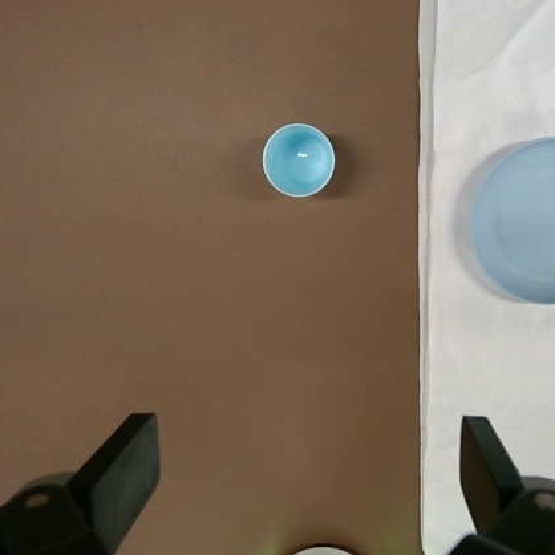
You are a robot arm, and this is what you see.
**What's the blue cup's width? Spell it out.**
eight centimetres

